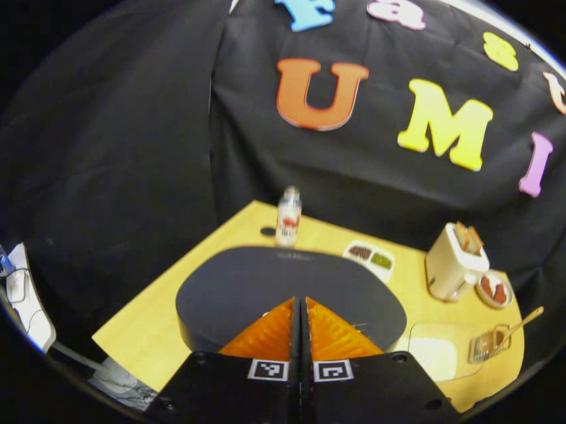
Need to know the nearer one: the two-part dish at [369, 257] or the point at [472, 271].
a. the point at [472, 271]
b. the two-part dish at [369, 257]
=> a
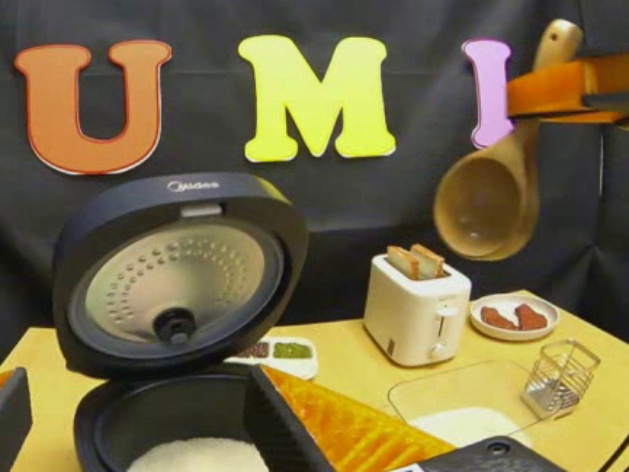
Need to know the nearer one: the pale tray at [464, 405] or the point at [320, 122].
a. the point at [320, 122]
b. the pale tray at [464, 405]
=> b
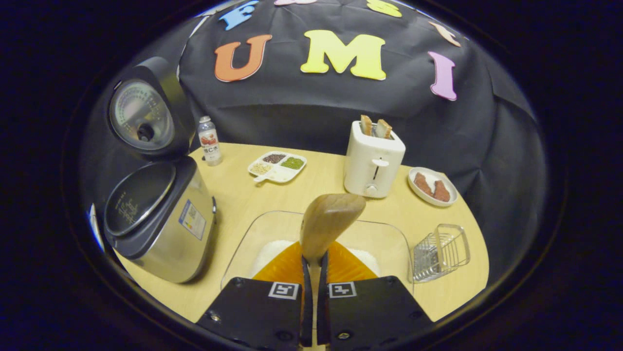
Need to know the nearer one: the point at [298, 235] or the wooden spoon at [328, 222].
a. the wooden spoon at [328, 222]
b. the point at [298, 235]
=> a
